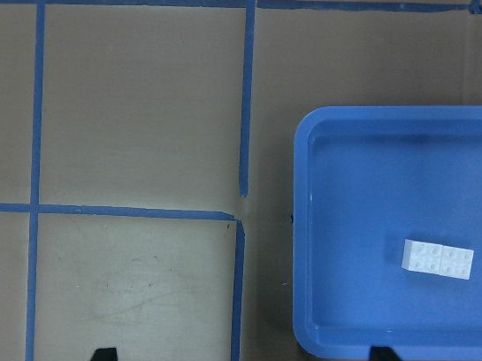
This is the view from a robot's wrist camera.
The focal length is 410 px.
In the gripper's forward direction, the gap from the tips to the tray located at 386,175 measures 30 cm.
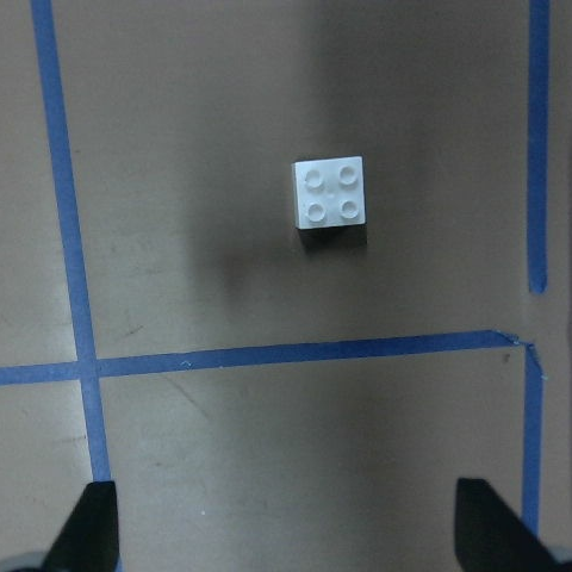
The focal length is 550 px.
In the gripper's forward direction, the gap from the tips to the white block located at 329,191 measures 11 cm.
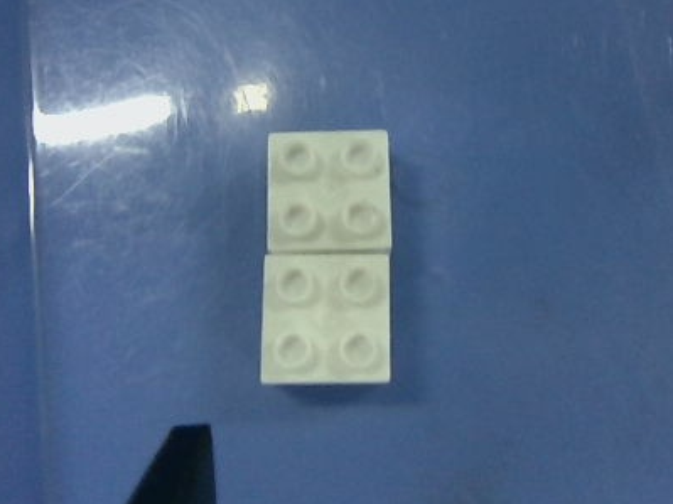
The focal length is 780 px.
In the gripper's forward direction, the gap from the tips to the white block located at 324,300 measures 4 cm.
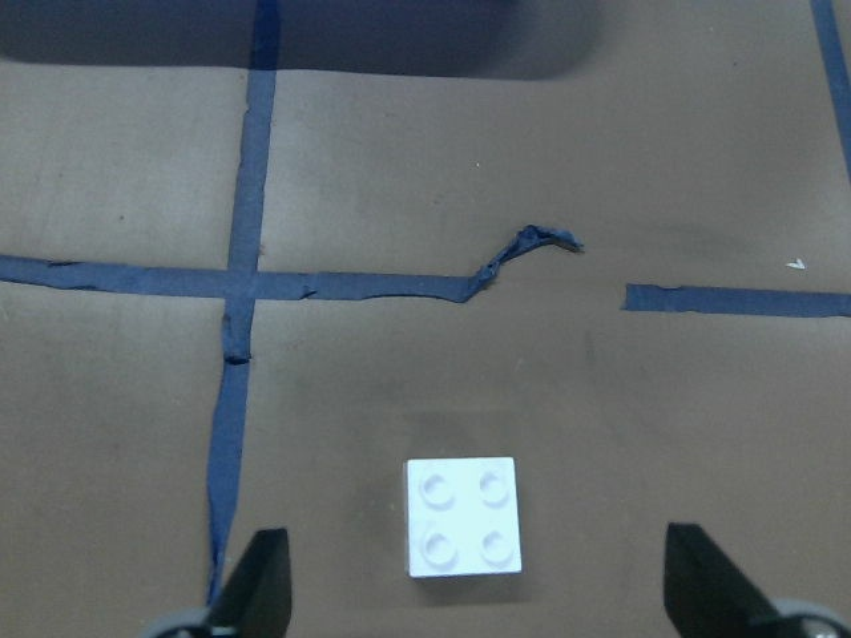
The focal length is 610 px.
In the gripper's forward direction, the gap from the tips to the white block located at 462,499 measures 2 cm.
